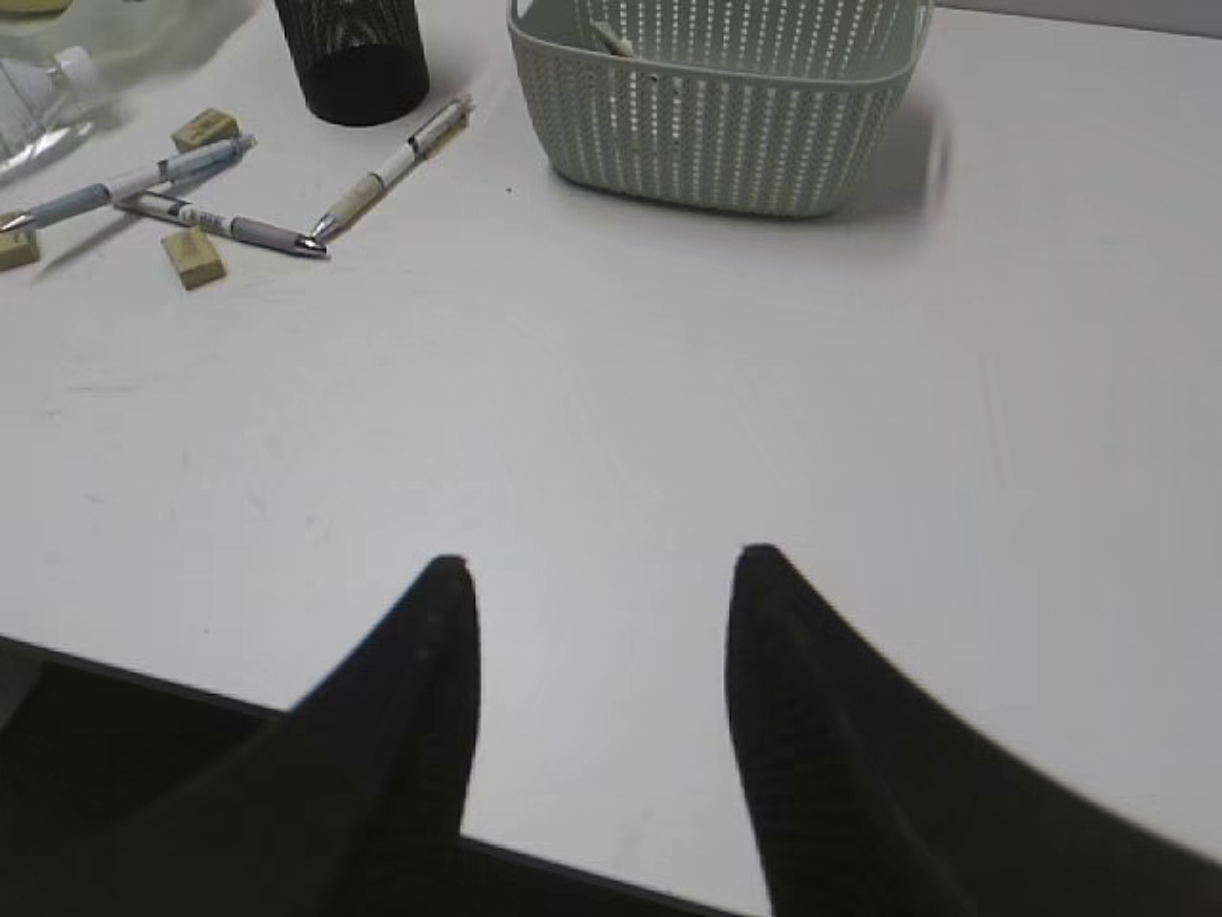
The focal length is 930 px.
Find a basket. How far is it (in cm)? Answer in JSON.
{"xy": [716, 115], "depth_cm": 45.3}
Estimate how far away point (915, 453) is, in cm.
40.8
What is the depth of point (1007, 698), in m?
0.34
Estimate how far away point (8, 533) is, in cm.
39.8
